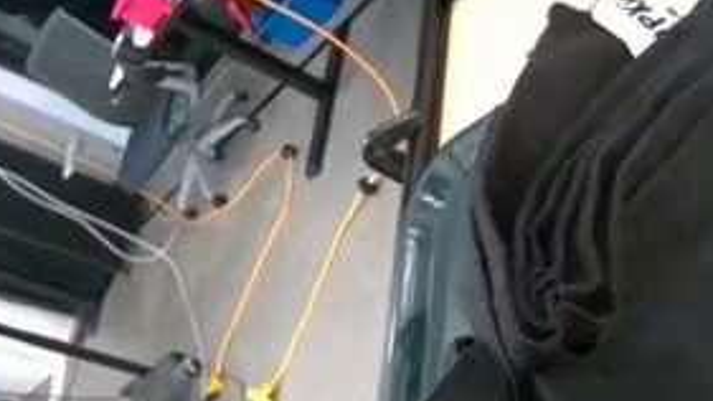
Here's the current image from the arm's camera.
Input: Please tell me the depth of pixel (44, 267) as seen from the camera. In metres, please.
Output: 4.547
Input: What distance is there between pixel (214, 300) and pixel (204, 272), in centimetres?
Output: 26.7
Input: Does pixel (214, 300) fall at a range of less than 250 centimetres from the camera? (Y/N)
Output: N
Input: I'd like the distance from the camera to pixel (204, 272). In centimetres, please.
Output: 378.3
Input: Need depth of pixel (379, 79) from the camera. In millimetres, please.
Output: 2960
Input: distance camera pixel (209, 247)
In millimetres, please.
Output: 3860
